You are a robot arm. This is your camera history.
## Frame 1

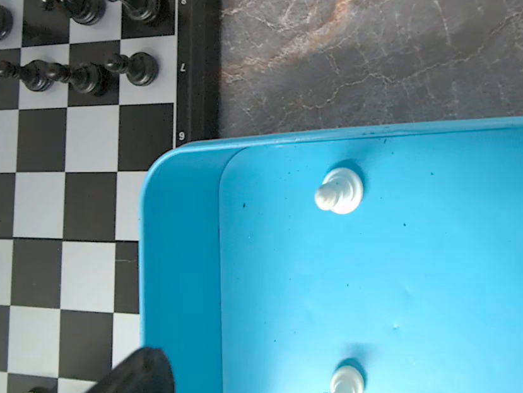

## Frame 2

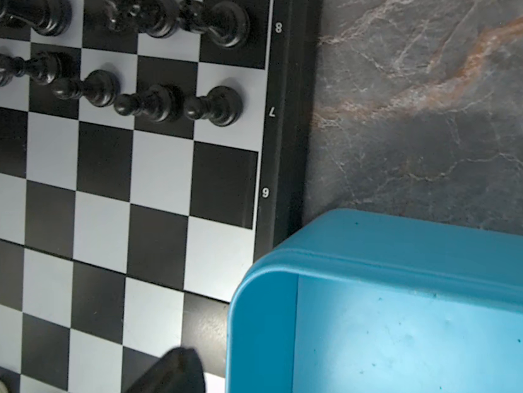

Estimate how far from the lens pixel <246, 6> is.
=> About 0.171 m.
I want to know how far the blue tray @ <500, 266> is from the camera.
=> About 0.122 m.
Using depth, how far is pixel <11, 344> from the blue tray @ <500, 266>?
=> About 0.252 m.
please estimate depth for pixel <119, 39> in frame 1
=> About 0.235 m.
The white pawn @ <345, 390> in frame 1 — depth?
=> About 0.197 m.
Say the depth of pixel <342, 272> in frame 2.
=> About 0.127 m.
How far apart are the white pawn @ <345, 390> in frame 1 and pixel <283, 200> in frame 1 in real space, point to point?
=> About 0.084 m.
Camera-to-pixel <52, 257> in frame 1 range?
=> About 0.259 m.
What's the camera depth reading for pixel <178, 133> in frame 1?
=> About 0.223 m.
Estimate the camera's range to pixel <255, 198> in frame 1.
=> About 0.222 m.
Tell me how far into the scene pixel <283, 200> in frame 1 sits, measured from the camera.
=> About 0.216 m.
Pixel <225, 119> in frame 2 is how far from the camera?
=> About 0.178 m.
